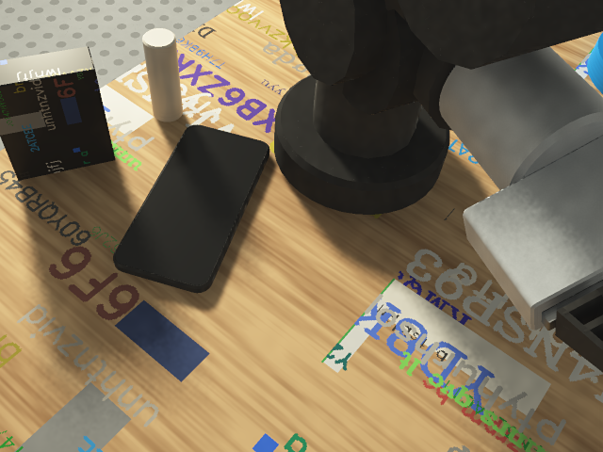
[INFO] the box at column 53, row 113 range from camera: 450 mm.
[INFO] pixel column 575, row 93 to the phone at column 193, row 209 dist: 267 mm.
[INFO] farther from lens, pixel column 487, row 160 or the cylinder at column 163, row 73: The cylinder at column 163, row 73.
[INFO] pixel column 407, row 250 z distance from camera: 473 mm.
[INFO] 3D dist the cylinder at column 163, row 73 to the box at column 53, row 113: 88 mm.
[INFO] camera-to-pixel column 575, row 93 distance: 318 mm.
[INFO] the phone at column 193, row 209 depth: 472 mm.
